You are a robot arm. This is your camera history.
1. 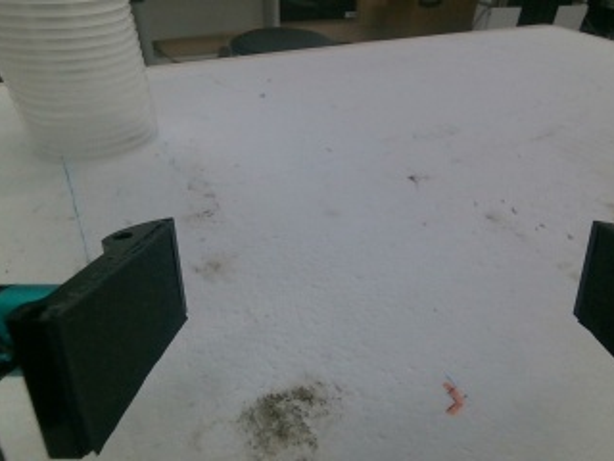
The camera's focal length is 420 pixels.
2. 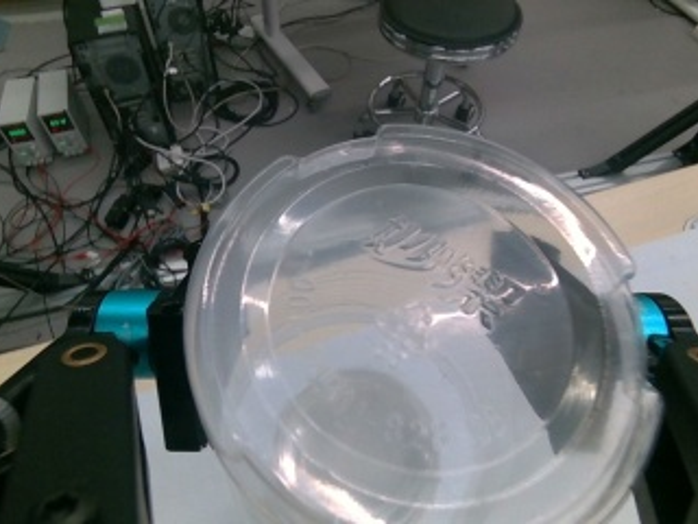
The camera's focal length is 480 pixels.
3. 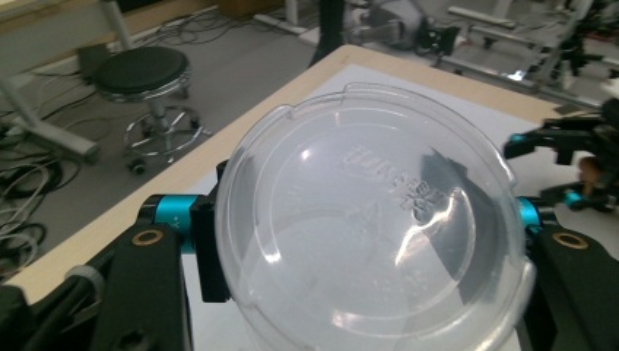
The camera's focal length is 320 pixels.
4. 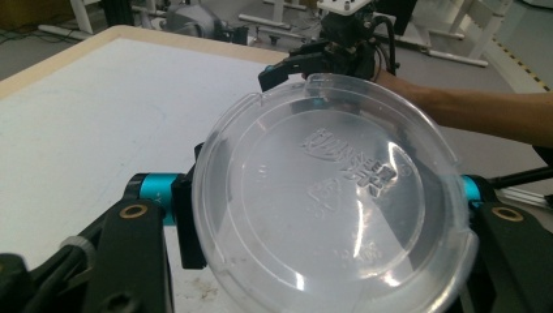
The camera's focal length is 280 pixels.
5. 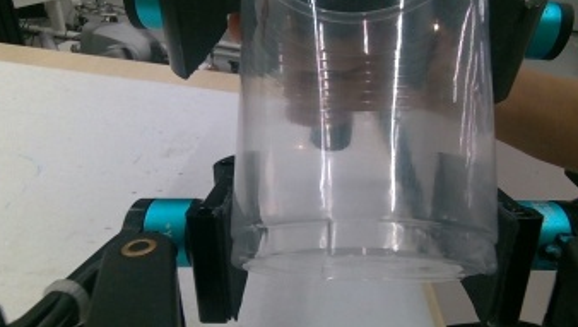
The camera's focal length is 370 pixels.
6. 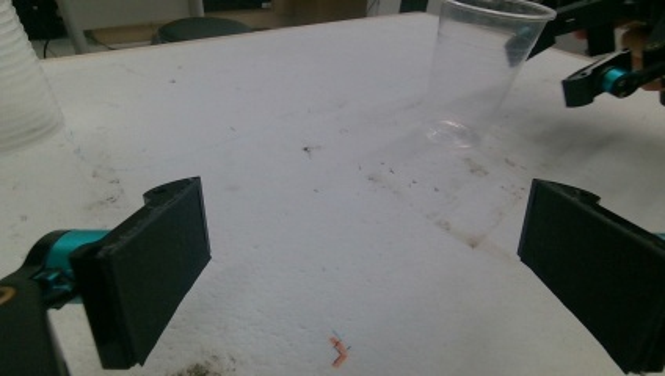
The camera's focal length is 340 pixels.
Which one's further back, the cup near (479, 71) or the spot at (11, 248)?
The more distant is the cup near (479, 71).
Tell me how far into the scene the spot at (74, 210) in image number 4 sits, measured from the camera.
Close to 0.251 m.
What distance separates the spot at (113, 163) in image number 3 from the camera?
About 1.393 m.
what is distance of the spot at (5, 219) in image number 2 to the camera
Looks like 1.231 m.
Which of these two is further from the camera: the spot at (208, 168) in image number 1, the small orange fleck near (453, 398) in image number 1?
The spot at (208, 168) in image number 1, it's more distant.
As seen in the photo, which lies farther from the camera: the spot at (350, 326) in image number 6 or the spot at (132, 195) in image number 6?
The spot at (132, 195) in image number 6, I'd say.
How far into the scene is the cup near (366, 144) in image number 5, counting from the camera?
It's about 0.077 m away.
